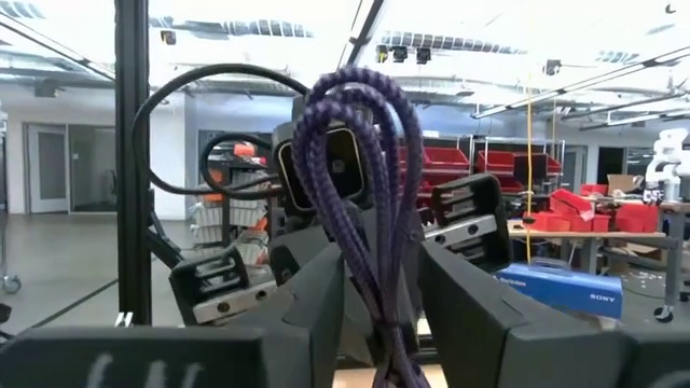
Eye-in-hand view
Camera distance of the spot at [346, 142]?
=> 0.20 m.
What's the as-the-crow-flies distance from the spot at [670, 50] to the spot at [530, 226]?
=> 3.21 m.
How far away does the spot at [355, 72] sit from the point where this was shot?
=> 0.08 m.
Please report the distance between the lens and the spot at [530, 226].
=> 2.37 m.
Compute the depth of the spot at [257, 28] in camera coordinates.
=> 3.58 m.
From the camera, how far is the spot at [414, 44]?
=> 3.82 m.
